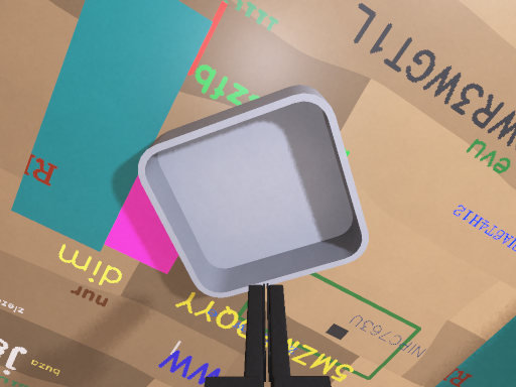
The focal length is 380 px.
To line the gripper up with the tray @ (257, 192), it needs to move 0.004 metres to the left.
To point right at the spot at (279, 189), I need to shift 0.009 metres to the right and 0.007 metres up.
The spot at (17, 46) is positioned to the gripper's left.
